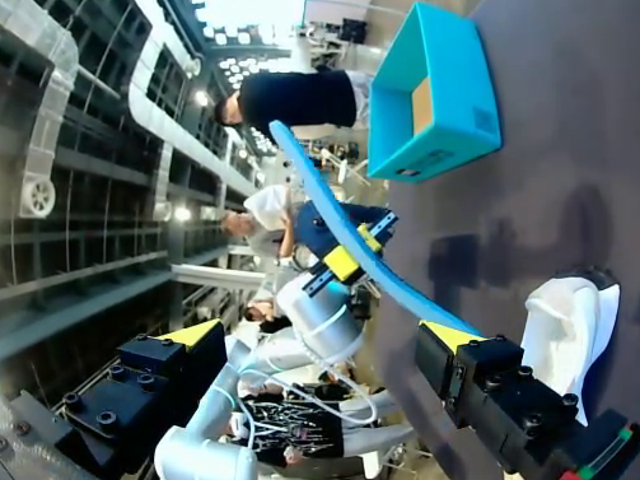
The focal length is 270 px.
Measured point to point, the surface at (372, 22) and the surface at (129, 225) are 6.05 m apart.
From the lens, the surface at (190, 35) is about 4.16 m away.
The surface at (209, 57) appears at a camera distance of 5.24 m.
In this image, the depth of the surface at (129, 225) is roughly 4.22 m.
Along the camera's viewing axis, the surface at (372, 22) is 3.73 m out.
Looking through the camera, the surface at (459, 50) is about 0.34 m away.
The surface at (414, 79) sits 0.62 m from the camera.
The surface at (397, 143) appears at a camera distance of 0.70 m.
